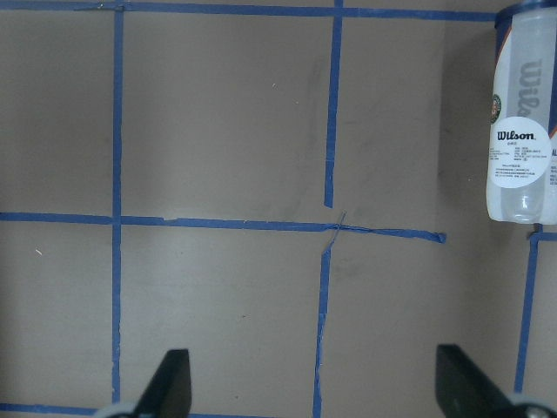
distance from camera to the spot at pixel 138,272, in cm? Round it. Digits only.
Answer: 48
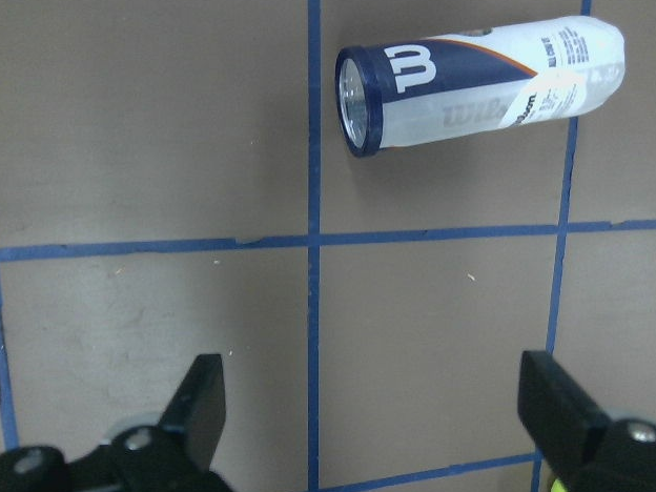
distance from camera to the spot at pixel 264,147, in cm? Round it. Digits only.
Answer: 34
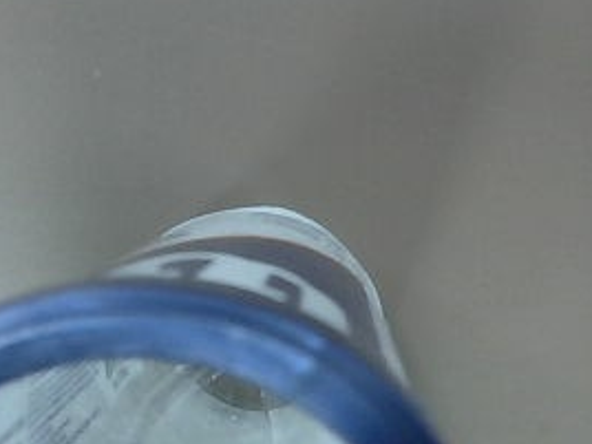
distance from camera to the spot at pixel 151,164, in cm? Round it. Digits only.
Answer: 31
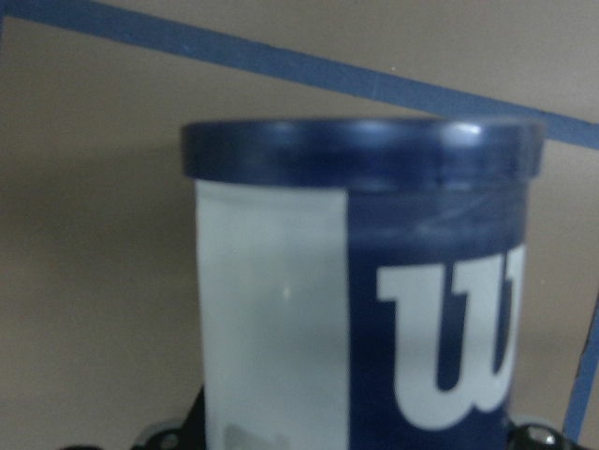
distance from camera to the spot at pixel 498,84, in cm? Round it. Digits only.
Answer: 16
